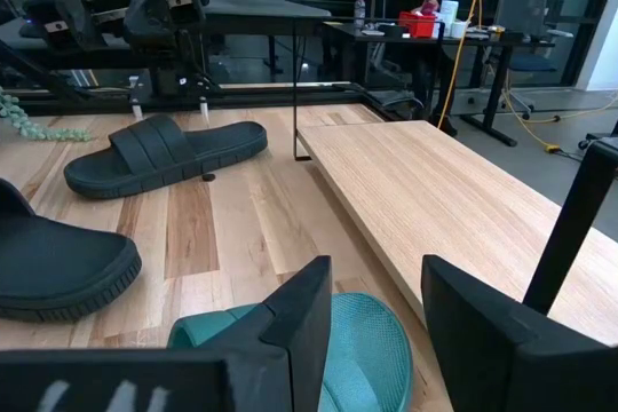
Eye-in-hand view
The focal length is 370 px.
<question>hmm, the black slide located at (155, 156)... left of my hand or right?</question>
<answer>left</answer>
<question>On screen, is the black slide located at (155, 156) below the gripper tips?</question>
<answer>no</answer>
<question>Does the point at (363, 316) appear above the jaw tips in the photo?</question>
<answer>no</answer>
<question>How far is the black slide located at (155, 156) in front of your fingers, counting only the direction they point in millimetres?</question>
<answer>305 mm</answer>
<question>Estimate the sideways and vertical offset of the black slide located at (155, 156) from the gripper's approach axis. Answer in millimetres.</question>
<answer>222 mm to the left and 35 mm down</answer>
